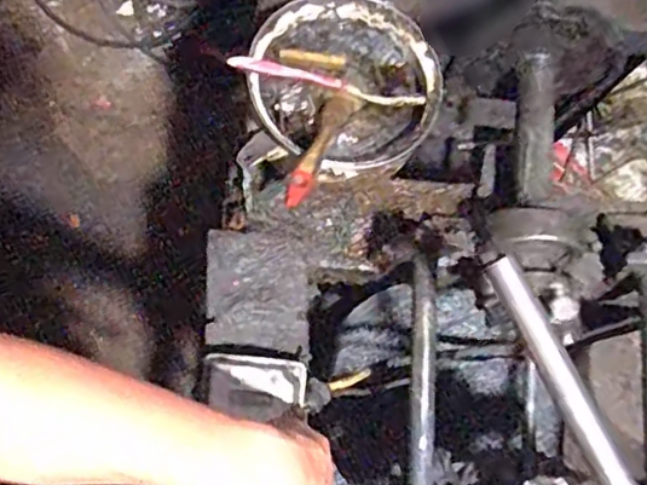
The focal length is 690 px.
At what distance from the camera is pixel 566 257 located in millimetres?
630

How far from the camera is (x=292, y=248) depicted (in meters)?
0.650

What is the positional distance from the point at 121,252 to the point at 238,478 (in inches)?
41.84

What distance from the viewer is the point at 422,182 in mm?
707

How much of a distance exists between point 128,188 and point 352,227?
858 millimetres

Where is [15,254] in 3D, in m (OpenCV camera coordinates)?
(-0.635, 0.025, 1.373)

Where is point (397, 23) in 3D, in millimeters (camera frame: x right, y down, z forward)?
(70, -210, 683)

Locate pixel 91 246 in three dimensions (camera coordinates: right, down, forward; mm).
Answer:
(-483, 8, 1397)

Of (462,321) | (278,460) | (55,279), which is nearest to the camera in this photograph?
(278,460)

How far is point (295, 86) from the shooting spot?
65.1cm

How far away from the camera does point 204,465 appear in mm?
395

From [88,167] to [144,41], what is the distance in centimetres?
29.6

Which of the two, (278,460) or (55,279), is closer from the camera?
(278,460)

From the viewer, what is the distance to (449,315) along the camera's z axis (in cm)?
91.1

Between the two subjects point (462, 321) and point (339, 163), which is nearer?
point (339, 163)

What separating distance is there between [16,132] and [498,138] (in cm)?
109.6

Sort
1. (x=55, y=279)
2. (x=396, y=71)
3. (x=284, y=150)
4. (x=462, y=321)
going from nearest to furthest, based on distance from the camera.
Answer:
(x=284, y=150) < (x=396, y=71) < (x=462, y=321) < (x=55, y=279)

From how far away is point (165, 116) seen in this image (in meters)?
1.459

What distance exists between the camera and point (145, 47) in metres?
1.474

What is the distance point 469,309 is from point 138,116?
2.893ft

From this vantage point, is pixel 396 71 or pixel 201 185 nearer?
pixel 396 71

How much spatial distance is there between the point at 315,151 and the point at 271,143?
0.052 meters

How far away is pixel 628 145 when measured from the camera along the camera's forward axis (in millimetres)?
1536
